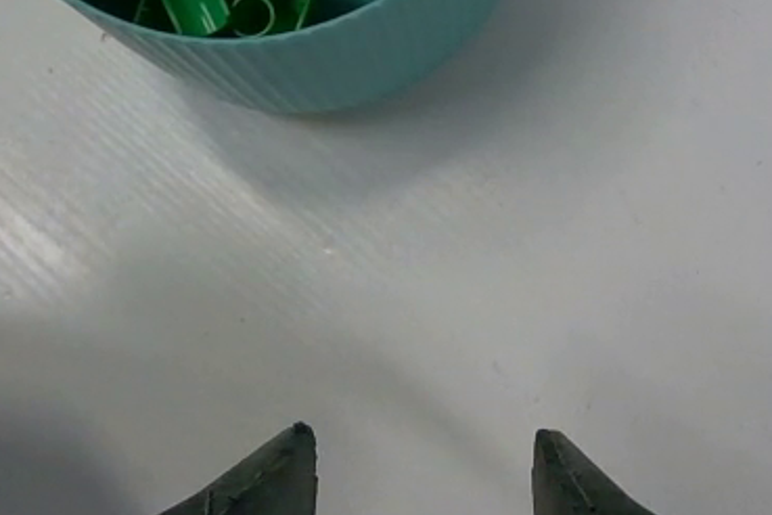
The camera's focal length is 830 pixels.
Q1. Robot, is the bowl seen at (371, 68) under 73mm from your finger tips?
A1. No

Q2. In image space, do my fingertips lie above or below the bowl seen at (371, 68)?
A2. Below

